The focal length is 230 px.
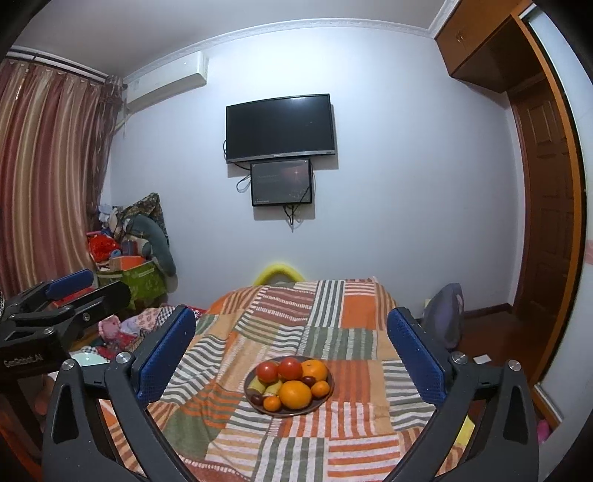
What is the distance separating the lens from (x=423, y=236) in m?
1.407

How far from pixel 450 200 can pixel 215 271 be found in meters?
1.828

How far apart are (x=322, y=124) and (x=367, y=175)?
445 mm

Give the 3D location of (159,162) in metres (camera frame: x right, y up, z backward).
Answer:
(-1.073, 0.686, -1.590)

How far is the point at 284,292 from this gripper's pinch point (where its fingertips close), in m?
0.712

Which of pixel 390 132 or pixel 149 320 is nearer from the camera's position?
pixel 149 320

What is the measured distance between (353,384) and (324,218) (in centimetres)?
118.3

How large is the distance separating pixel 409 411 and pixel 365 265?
1246 millimetres

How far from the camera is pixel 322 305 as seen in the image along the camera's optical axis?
76.9cm

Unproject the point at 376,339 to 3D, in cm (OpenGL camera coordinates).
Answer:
(25.1, -27.0, -58.6)

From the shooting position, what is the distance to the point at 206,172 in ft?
5.089

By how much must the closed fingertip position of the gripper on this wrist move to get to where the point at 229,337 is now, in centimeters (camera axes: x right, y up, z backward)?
(-16.8, -21.7, -45.8)

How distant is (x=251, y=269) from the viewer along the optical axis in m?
1.628

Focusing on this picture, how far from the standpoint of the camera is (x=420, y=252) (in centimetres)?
142.9

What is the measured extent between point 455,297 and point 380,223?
0.740 meters

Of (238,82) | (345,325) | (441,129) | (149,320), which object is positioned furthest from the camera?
(238,82)

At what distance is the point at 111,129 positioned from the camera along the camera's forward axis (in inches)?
60.04

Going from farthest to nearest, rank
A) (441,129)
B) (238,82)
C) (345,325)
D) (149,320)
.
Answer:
(238,82) > (441,129) > (149,320) > (345,325)

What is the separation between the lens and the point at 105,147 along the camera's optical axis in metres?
1.506

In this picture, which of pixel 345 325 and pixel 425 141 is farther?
pixel 425 141

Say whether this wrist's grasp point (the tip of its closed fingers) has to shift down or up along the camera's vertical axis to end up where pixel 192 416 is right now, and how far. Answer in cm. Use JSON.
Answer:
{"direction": "down", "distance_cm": 29.6}

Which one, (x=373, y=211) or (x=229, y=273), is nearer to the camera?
(x=373, y=211)

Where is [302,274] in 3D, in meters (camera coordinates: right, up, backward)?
(0.088, -0.199, -1.580)

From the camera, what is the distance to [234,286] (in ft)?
5.483

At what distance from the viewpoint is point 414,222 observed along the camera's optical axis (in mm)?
1402

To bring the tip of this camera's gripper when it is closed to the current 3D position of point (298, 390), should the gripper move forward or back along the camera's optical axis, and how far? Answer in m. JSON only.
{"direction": "forward", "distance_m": 0.240}

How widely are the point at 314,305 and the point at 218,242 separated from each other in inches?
42.24
